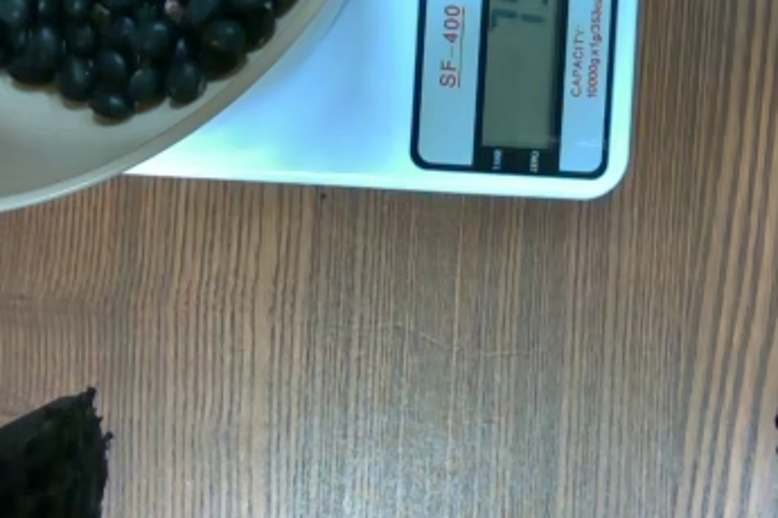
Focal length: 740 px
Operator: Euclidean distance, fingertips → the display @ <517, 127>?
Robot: It measures 0.119 meters.
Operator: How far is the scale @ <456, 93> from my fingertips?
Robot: Distance is 0.120 meters.
